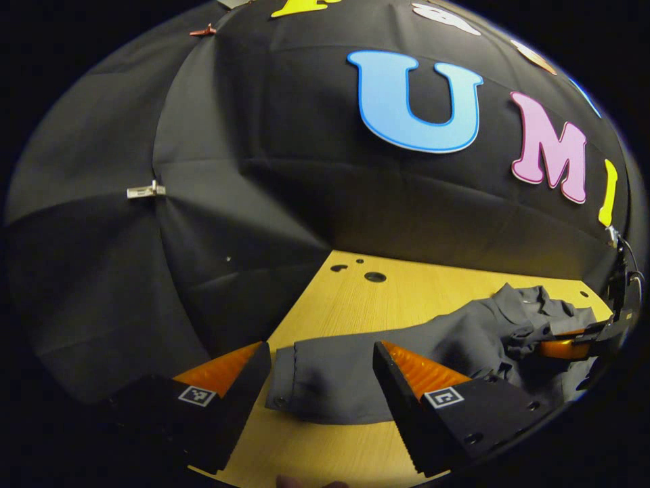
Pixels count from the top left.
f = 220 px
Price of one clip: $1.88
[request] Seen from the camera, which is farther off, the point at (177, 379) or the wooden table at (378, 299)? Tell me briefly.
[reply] the wooden table at (378, 299)
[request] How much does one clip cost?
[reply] $1.88
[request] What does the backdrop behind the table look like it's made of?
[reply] It looks like black fabric, with visible creases and folds.
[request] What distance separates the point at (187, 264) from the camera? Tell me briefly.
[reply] Roughly 46.7 centimeters from the viewpoint.
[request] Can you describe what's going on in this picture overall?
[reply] A wide-angle view shows an open gripper with black and orange fingers over a light wooden table, where a dark grey garment is laid out. Black fabric hangs behind the table, decorated with large colorful letters. Part of another black and orange device is visible at the right, near the garment.
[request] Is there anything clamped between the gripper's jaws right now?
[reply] No, the jaws are open.
